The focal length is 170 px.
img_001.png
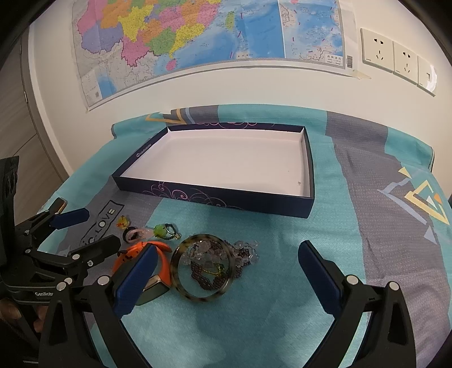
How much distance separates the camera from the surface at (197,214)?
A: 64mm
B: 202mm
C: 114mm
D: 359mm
B: 202mm
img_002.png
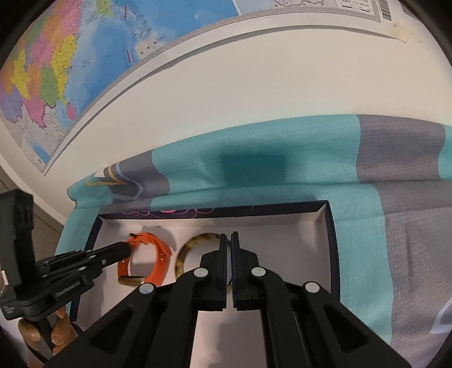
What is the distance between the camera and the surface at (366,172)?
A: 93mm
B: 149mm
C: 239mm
B: 149mm
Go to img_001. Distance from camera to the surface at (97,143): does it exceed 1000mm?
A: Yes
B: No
B: No
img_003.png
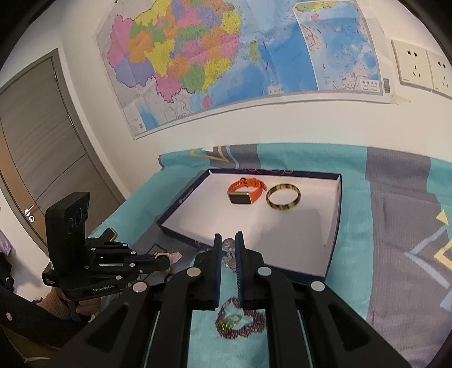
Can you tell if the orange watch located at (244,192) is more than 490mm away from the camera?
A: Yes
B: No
B: No
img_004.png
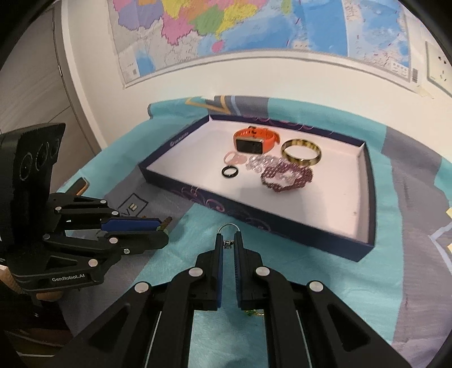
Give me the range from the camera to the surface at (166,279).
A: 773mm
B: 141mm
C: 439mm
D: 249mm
B: 141mm
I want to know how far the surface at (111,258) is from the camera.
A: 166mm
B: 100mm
B: 100mm
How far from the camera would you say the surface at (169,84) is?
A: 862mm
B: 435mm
B: 435mm
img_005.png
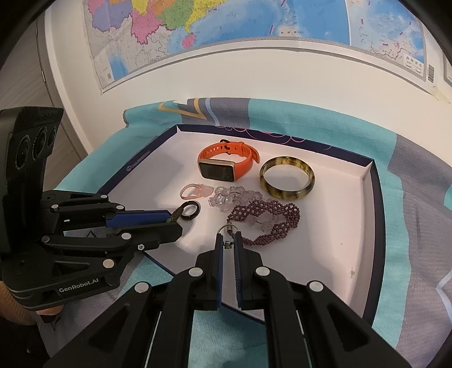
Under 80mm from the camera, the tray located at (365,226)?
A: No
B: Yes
A: No
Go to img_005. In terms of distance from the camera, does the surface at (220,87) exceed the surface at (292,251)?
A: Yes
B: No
A: Yes
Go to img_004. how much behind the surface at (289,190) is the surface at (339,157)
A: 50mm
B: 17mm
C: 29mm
C: 29mm
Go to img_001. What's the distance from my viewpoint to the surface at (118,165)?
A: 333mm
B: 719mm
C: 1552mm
A: 333mm
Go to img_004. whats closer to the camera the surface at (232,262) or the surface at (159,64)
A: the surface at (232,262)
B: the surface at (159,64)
A: the surface at (232,262)
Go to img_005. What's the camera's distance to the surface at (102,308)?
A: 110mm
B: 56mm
A: 110mm
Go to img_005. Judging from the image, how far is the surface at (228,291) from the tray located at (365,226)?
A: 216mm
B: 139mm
B: 139mm
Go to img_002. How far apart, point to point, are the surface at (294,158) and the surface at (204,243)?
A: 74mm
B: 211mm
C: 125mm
C: 125mm
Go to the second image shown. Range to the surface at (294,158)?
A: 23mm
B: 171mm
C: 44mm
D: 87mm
B: 171mm
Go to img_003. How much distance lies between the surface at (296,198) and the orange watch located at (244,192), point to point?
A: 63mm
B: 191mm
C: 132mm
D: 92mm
D: 92mm
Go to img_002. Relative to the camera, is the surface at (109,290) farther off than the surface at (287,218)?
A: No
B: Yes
B: Yes
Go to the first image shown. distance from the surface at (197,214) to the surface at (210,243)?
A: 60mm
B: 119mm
A: 60mm
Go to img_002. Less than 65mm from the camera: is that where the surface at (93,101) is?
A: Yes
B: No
B: No
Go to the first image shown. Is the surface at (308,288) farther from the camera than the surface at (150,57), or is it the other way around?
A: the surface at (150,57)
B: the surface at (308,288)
A: the surface at (150,57)
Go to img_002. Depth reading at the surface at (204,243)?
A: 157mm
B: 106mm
A: 157mm
